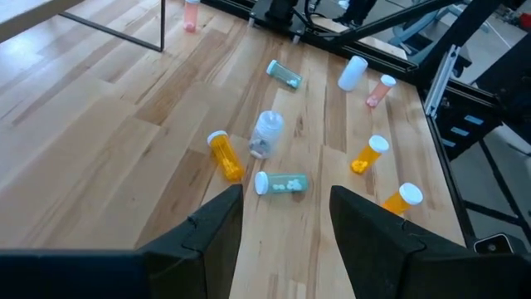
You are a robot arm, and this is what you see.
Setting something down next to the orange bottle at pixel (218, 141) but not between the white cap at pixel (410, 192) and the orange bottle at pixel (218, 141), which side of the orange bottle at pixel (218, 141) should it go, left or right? left
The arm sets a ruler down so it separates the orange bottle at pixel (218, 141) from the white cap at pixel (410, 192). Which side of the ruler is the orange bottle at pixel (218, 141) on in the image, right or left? left
